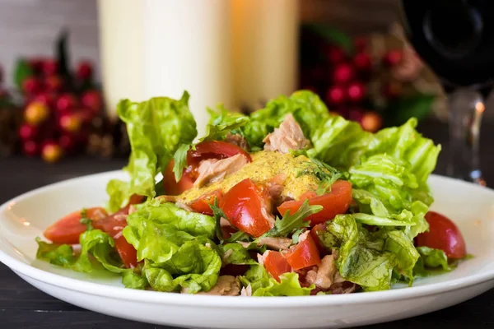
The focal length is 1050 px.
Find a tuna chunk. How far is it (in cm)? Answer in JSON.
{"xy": [218, 169], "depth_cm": 52.8}
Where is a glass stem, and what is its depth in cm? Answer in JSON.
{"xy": [465, 134], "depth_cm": 72.9}
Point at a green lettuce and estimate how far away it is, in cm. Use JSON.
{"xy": [151, 143], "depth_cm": 56.9}
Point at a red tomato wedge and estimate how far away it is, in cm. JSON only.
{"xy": [326, 201], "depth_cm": 49.7}
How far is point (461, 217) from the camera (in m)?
0.595
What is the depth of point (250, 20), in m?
0.943
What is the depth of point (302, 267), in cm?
47.9
